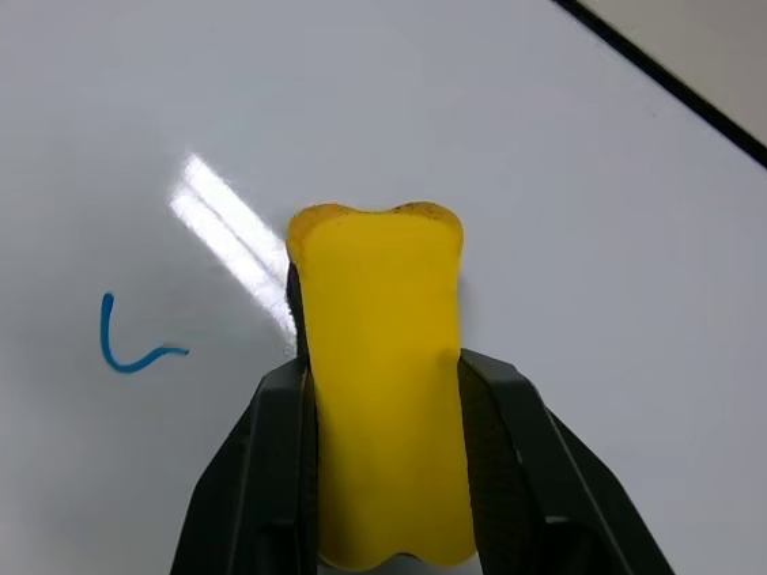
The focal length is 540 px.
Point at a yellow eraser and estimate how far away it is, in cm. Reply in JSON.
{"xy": [378, 272], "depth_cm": 10.2}
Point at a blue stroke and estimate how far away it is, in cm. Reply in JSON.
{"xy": [157, 352], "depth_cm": 12.3}
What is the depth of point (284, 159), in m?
0.136
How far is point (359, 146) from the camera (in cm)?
13.8
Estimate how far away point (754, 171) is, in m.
0.144
